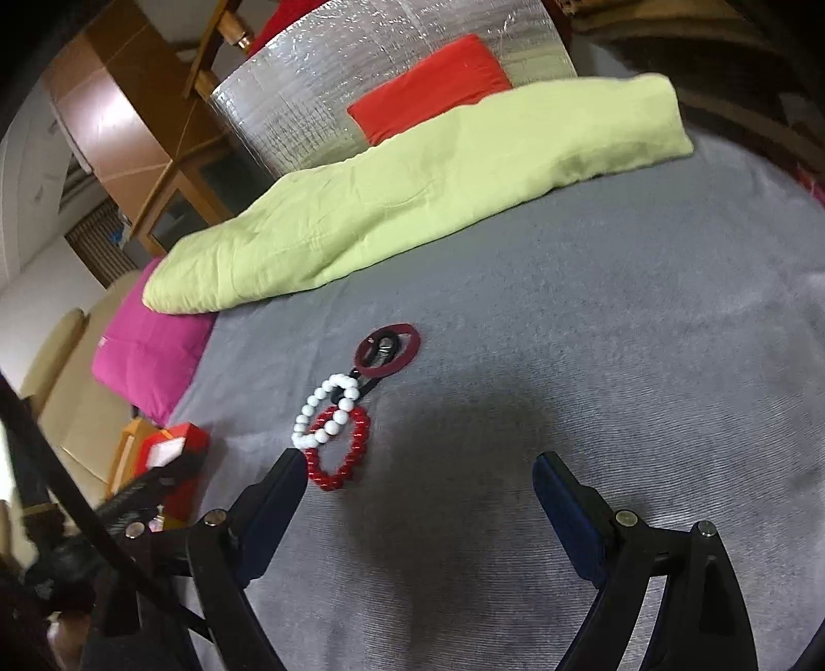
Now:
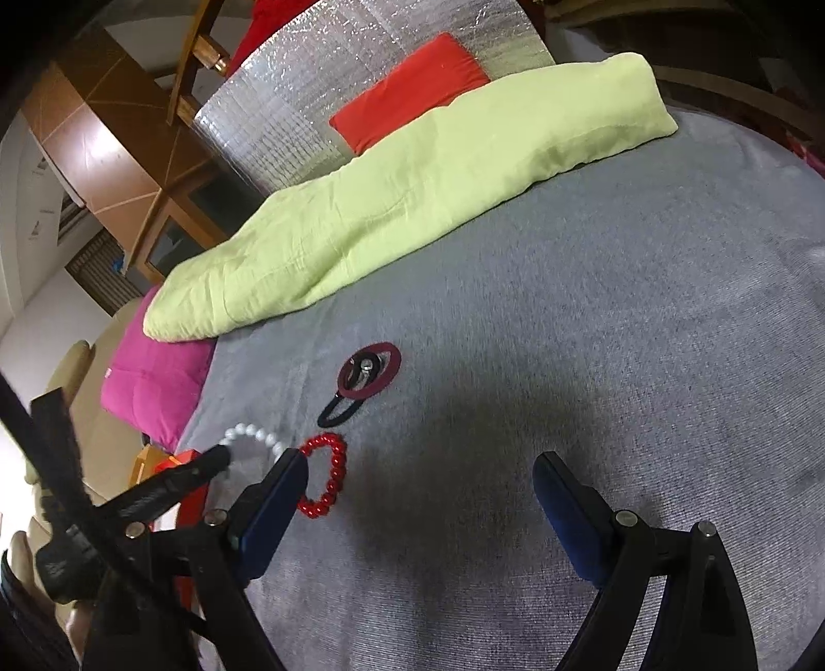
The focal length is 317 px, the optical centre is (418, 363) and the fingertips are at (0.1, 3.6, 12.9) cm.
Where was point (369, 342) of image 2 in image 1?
[386, 323]
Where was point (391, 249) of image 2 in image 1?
[409, 237]
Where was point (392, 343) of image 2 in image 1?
[411, 325]
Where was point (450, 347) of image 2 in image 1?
[472, 331]
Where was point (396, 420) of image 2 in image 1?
[415, 399]
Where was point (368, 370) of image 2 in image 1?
[387, 349]
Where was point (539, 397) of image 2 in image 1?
[561, 382]
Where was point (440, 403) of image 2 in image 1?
[462, 385]
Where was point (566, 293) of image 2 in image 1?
[586, 291]
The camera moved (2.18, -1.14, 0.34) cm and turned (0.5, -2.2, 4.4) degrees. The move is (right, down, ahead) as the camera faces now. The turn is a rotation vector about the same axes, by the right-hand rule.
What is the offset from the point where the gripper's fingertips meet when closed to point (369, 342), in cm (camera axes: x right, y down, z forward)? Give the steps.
Same point in image 1: (386, 323)
Lens distortion: small
With the camera's turn undone = (386, 323) rotated by (-0.5, 2.2, -4.4) degrees = (395, 328)
Parallax in x = 395 - 369 = 26 px
Pixels from centre = 395 - 418 = -23 px
Depth = (focal length · move right - pixels from centre · move ahead) / parallax = (317 · 2.18 - (-23) · 0.34) / 26 = (691.06 - (-7.82)) / 26 = 698.88 / 26 = 26.9 cm
Right of the camera = (x - centre x) · depth / focal length = (369 - 418) · 26.9 / 317 = -4.2 cm
Down from the camera = (y - centre y) · depth / focal length = (342 - 363) · 26.9 / 317 = -1.8 cm
Offset = (right, down, depth) - fingertips = (-4.2, -1.8, 26.9) - (0.1, 3.6, 12.9) = (-4.3, -5.4, 14.0) cm
Between the fingers? no
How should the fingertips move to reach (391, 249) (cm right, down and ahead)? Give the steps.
Same point in image 1: (409, 237)
Lens distortion: small
With the camera's turn undone = (409, 237) rotated by (-0.5, 2.2, -4.4) degrees = (412, 241)
Parallax in x = 412 - 391 = 21 px
Pixels from centre = 412 - 418 = -6 px
Depth = (focal length · move right - pixels from centre · move ahead) / parallax = (317 · 2.18 - (-6) · 0.34) / 21 = (691.06 - (-2.04)) / 21 = 693.1 / 21 = 33.0 cm
Right of the camera ≈ -2.9 cm
Down from the camera ≈ -12.4 cm
Offset = (right, down, depth) - fingertips = (-2.9, -12.4, 33.0) - (0.1, 3.6, 12.9) = (-3.0, -16.0, 20.1) cm
Between the fingers? no
